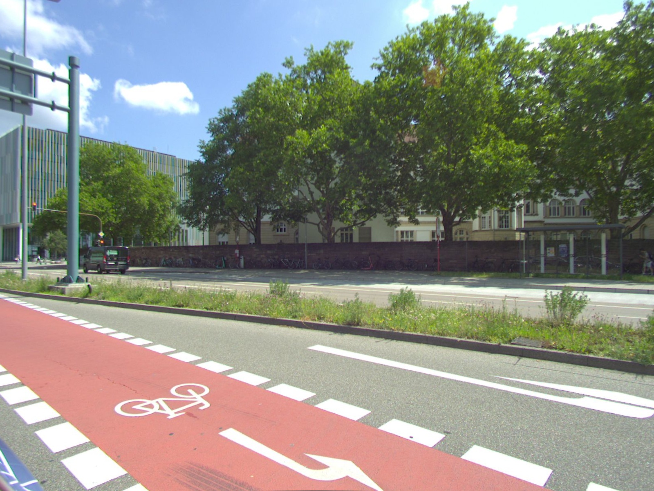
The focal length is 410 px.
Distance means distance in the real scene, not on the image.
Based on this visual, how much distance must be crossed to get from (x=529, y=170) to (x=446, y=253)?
9.39 metres

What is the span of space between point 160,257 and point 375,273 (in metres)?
27.3

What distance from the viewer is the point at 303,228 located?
44.9 m

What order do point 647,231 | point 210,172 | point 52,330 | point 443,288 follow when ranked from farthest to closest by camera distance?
1. point 647,231
2. point 210,172
3. point 443,288
4. point 52,330

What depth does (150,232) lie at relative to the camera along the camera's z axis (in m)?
55.0

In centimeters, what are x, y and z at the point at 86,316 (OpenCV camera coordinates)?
(-538, 154, 903)

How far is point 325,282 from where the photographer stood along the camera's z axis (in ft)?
78.8

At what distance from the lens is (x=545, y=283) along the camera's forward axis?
18.5 m

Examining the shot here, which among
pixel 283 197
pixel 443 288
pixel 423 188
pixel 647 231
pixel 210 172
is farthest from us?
pixel 647 231

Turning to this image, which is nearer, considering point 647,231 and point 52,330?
point 52,330

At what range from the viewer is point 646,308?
11502 mm

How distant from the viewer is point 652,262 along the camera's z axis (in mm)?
25390

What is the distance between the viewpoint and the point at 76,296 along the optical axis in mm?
11981

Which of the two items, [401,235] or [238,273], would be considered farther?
[401,235]

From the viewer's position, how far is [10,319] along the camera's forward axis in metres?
8.75

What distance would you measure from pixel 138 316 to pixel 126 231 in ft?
178

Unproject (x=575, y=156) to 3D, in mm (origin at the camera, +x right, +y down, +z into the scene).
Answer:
(13672, -4723, 22663)

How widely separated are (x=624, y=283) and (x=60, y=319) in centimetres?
2034

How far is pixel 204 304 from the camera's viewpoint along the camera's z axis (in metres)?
9.98

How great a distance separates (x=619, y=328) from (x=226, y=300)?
7.78m

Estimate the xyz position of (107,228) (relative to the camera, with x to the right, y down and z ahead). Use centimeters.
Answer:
(-2630, -196, 4831)

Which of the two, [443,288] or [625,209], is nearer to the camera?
[443,288]

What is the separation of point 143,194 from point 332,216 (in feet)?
96.2
